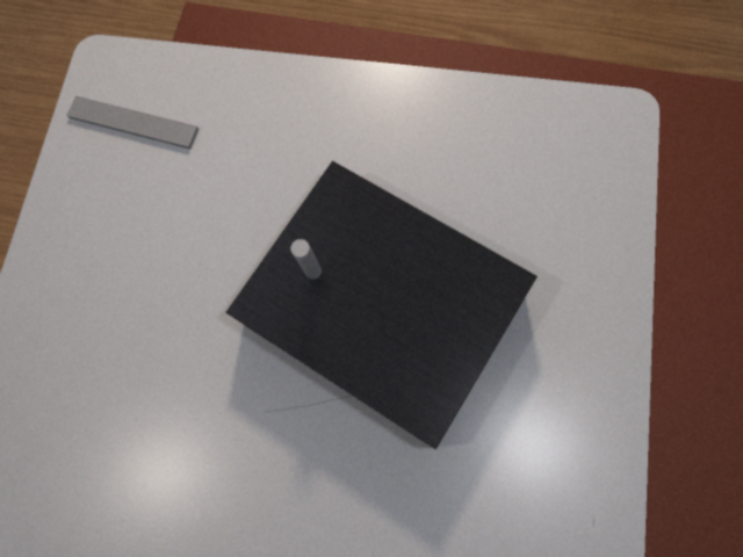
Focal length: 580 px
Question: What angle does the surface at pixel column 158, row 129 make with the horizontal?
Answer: 0°

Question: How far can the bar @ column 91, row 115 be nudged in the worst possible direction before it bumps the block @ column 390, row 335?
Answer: 100mm

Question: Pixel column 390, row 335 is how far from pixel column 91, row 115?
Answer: 260mm

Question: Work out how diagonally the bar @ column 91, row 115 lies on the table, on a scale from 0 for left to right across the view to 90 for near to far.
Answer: 17°

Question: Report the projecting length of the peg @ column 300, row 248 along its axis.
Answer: 41mm

